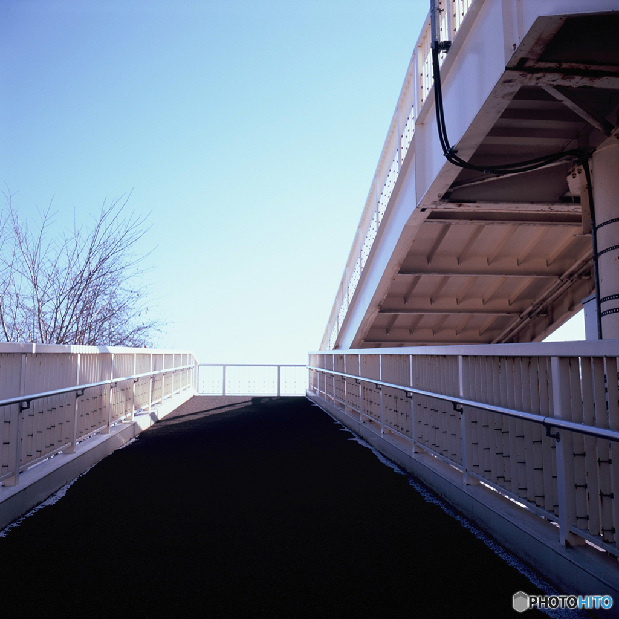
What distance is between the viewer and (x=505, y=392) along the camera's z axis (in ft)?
12.5

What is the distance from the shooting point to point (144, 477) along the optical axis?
5.50 m

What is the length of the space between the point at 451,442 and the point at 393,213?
19.4 ft

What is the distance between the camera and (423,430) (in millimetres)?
5859

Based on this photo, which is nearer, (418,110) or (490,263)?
(418,110)

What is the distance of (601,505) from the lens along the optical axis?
287cm

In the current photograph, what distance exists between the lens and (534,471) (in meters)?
3.48

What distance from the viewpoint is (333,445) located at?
746 centimetres

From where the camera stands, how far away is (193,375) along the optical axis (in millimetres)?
18469

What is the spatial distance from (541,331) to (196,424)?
936cm

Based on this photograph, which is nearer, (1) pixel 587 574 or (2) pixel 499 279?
(1) pixel 587 574

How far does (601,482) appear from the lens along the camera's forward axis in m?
2.87

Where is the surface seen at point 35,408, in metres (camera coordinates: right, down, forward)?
(-2.43, 0.88, 4.85)

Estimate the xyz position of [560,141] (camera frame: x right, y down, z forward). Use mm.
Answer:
(3511, -2359, 7664)

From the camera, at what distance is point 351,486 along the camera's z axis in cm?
510

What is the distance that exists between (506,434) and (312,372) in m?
13.7

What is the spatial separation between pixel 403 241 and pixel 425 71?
9.30 feet

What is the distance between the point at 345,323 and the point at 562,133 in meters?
8.33

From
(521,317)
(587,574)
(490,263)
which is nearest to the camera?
(587,574)

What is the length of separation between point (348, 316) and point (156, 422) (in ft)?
20.0

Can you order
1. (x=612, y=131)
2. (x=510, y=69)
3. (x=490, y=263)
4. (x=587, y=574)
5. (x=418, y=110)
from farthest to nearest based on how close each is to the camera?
(x=490, y=263) → (x=418, y=110) → (x=612, y=131) → (x=510, y=69) → (x=587, y=574)

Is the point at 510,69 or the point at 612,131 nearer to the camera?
the point at 510,69

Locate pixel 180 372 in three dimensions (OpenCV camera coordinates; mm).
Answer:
(-3615, 1753, 15320)
